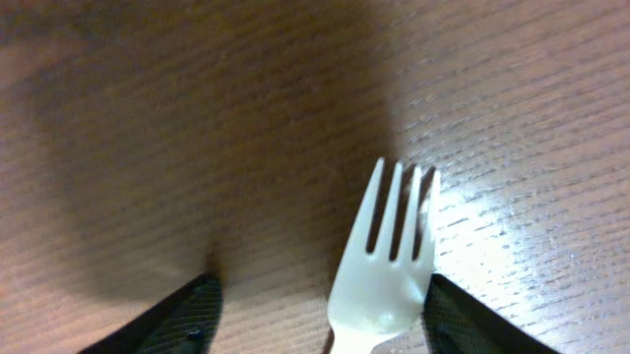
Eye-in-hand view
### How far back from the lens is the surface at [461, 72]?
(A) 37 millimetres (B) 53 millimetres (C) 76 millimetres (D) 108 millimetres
(C)

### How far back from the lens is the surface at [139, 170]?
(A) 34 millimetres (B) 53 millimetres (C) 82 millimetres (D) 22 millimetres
(C)

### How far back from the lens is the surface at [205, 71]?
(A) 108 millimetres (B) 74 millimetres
(B)

